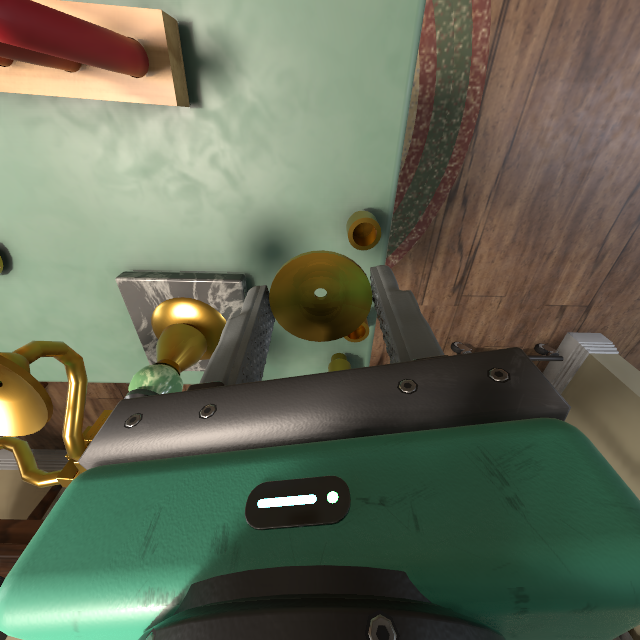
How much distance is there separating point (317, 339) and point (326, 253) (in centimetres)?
5.2

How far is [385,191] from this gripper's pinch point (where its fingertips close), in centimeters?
16.1

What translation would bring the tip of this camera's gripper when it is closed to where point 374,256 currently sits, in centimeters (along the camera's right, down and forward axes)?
(5.6, -5.0, 14.5)

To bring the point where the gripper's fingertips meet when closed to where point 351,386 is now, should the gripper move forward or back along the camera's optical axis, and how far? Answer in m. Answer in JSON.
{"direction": "back", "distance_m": 0.090}

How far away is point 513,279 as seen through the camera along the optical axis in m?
1.204

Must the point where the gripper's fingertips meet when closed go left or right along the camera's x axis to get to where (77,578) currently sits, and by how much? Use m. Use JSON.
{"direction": "left", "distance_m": 0.041}

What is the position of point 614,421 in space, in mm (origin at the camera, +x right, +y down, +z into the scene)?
(1135, 391, 1146)

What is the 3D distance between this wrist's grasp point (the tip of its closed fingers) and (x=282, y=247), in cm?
15.6

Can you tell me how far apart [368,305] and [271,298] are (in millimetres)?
51

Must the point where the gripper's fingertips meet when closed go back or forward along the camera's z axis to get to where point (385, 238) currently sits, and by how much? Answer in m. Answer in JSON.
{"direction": "forward", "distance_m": 0.135}

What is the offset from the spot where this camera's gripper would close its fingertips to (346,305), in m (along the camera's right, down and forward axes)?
(0.014, 0.008, 0.001)

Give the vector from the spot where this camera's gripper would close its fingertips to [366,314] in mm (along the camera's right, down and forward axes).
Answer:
(25, 13, -3)

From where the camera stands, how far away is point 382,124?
24.4 cm

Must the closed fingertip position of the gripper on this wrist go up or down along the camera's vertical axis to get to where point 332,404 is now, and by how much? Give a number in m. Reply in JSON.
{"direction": "down", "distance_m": 0.036}

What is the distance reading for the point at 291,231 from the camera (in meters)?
0.295

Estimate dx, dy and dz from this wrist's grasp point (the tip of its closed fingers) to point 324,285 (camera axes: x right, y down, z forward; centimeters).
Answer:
(0.2, -0.3, -0.4)

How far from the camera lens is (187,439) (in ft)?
0.230

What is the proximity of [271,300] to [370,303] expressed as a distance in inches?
2.06

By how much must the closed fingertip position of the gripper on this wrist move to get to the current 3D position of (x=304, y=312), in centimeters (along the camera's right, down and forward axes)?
(-0.9, 1.1, 0.4)

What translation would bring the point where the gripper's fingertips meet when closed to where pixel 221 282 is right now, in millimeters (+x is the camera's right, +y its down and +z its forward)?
(-101, -23, 139)
